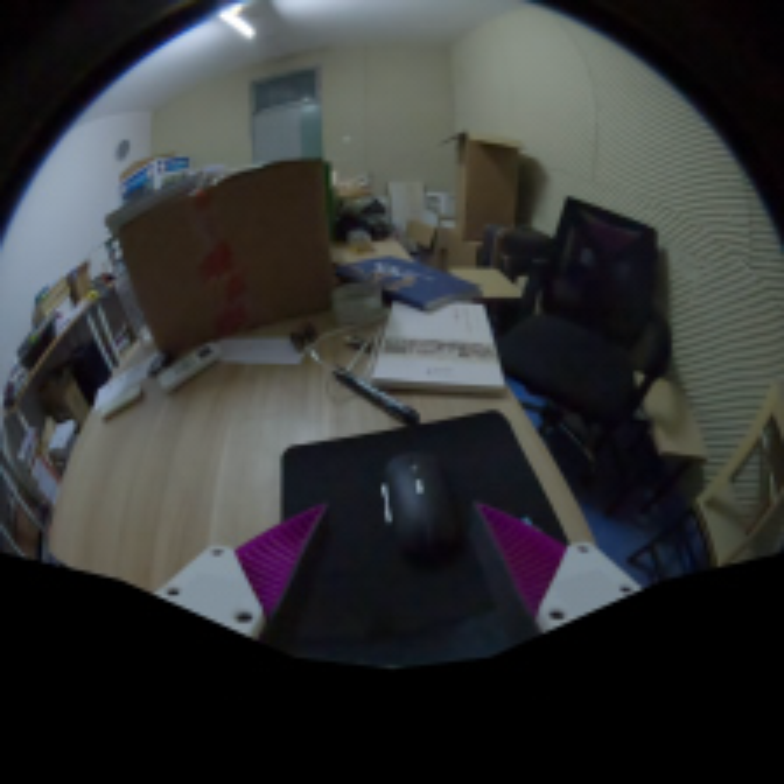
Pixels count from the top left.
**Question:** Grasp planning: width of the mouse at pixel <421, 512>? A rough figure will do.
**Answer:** The mouse at pixel <421, 512>: about 5cm.

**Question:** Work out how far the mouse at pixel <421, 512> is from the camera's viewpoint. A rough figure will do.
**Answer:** Looks like 23cm.

